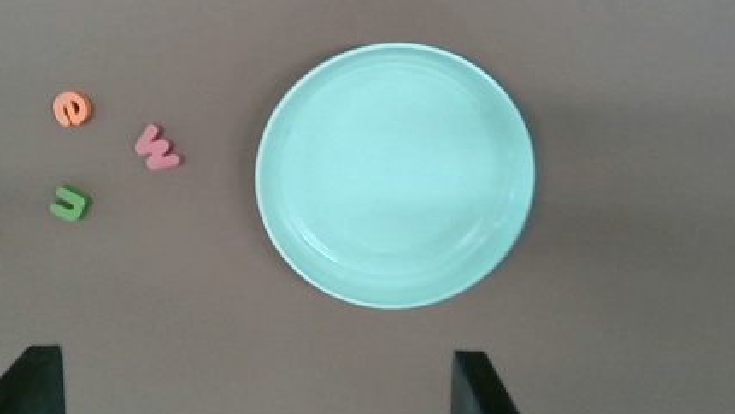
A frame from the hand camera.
(1) Judging by the image, how wide do you think the blue plate at (395, 156) is? [inches] Just the number.
Solution: 7.8
